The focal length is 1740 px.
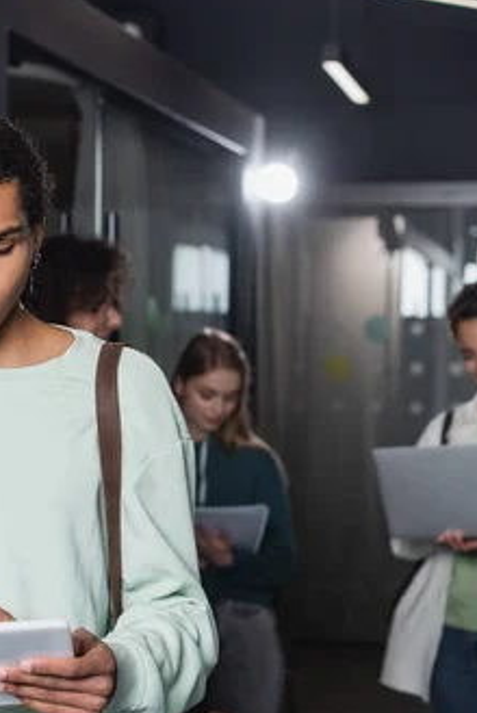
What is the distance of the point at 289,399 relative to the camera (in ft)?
32.1

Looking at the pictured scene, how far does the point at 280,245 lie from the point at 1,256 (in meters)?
7.98

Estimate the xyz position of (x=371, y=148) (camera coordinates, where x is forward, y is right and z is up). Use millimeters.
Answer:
(9559, 726, 1134)

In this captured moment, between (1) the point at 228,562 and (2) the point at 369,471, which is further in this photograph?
(2) the point at 369,471

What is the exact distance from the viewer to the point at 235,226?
7.47 meters

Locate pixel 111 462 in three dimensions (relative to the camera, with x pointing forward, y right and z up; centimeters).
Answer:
(179, -13, -11)

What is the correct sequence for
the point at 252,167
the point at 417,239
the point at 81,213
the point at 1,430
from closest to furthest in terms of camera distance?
the point at 1,430
the point at 81,213
the point at 252,167
the point at 417,239

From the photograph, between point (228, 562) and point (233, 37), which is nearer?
point (228, 562)

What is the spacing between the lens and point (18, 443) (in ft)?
5.80

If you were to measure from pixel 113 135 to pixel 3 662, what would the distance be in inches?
162

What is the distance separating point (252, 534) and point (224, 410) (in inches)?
18.0

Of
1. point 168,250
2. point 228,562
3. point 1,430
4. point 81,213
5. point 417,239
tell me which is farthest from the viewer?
point 417,239

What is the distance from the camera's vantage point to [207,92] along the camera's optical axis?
6.68 metres

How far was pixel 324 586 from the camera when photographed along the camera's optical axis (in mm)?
9702

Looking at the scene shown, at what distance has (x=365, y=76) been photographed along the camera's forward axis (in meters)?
9.49

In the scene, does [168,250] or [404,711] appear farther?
[404,711]

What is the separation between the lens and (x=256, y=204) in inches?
303

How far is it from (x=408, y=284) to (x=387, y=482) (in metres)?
5.35

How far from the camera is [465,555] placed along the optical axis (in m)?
4.30

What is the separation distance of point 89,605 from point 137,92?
13.0ft

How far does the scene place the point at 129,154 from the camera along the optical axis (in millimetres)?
5785

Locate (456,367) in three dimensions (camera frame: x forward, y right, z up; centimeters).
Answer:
(960, 119, -6)

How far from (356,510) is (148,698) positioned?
8.06 m
